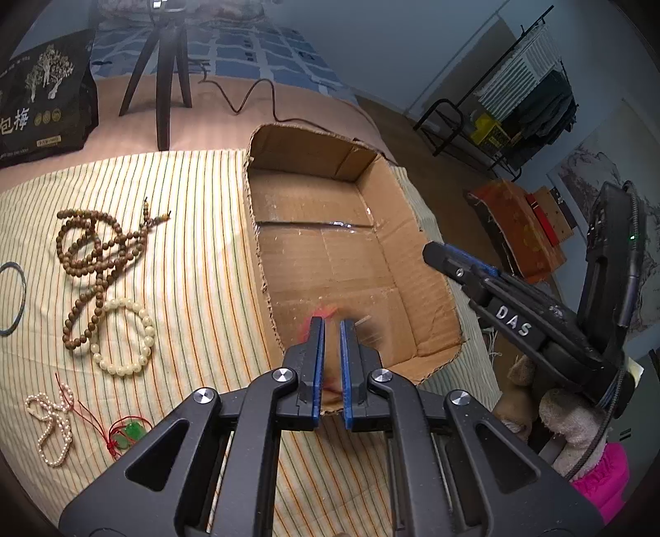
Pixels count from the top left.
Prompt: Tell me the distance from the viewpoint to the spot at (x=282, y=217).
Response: 255 mm

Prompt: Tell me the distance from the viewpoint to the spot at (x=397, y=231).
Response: 289 mm

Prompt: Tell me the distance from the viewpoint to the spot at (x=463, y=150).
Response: 2083 mm

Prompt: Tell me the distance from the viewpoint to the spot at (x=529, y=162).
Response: 2196 mm

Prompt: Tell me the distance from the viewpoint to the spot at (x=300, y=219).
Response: 265 mm

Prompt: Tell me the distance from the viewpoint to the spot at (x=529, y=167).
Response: 2207 mm

